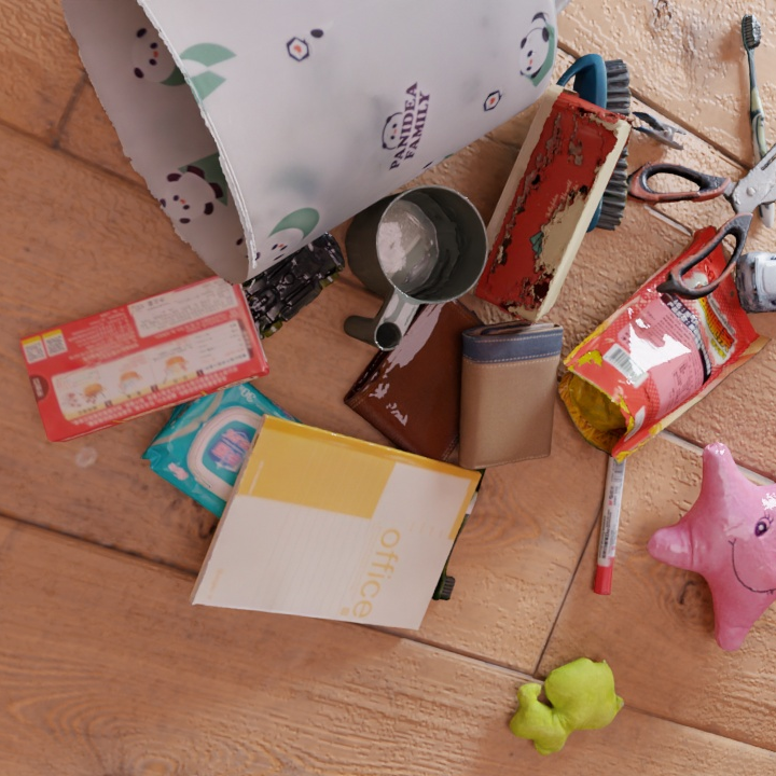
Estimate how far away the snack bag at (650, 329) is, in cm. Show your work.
Endpoints: (579, 430), (734, 282)
Real span: about 18.7 cm
Span in the image = sqrt((734 - 579)^2 + (430 - 282)^2) = 214 px
Focal length: about 990 px
Depth = focal length * real span / span in the image = 990 * 18.7 / 214 = 86.5 cm
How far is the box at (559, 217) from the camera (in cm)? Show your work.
Endpoints: (591, 102), (495, 322)
Real span: about 18.3 cm
Span in the image = sqrt((591 - 495)^2 + (322 - 102)^2) = 240 px
Depth = focal length * real span / span in the image = 990 * 18.3 / 240 = 75.5 cm
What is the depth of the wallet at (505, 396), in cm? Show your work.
Endpoints: (510, 322), (510, 463)
Real span: about 11.5 cm
Span in the image = 463 - 322 = 141 px
Depth = focal length * real span / span in the image = 990 * 11.5 / 141 = 80.7 cm
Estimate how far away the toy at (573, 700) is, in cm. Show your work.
Endpoints: (511, 732), (614, 680)
Real span: about 10.3 cm
Span in the image = sqrt((614 - 511)^2 + (732 - 680)^2) = 115 px
Depth = focal length * real span / span in the image = 990 * 10.3 / 115 = 88.7 cm
